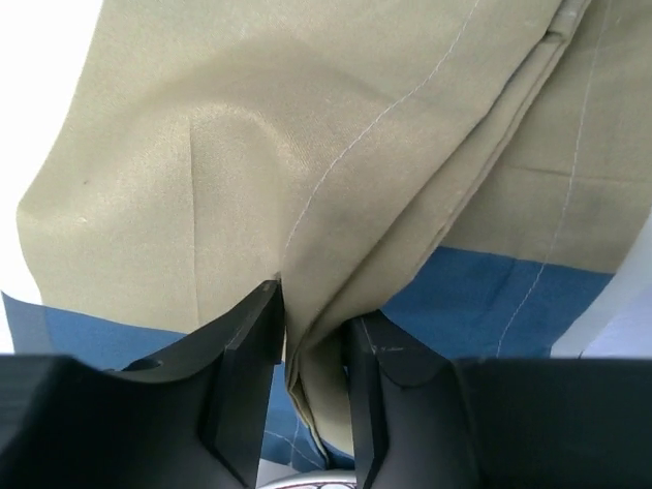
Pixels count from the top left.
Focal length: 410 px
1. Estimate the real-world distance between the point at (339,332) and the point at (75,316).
about 14.6 centimeters
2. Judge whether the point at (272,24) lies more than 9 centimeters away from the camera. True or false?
true
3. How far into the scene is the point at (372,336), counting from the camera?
about 9.4 centimeters
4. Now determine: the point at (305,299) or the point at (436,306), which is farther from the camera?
the point at (436,306)
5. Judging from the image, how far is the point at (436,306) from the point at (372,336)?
about 8.9 centimeters
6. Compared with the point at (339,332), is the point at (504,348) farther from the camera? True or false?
true
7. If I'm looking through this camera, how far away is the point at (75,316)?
about 19.9 centimeters
